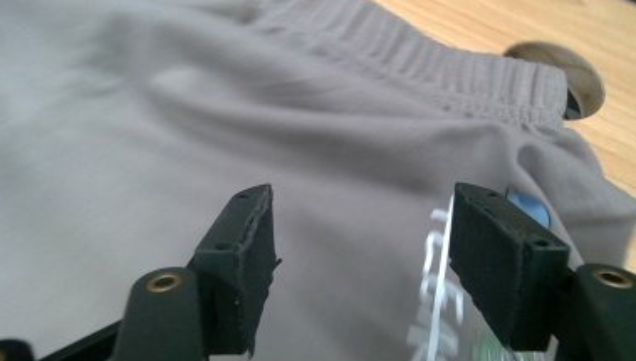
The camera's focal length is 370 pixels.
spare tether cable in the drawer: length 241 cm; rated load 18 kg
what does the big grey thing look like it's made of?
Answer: It looks like soft, stretchy fabric.
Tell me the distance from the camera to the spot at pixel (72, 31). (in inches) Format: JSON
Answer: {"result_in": 7.0}
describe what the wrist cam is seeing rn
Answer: A grey garment with a gathered waistband is spread over a light wood-look surface, with a round-edged object partly tucked under it at the upper right. Two black gripper fingers come in from the bottom, and there's a white comb-like strip and a bit of blue by the right finger. The image is a bit blurry.
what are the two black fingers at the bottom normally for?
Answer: They're gripper fingers, used to grasp and hold objects.
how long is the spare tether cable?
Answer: The spare tether cable is 241 cm long.
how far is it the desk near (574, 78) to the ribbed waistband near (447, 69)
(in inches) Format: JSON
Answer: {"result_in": 2.5}
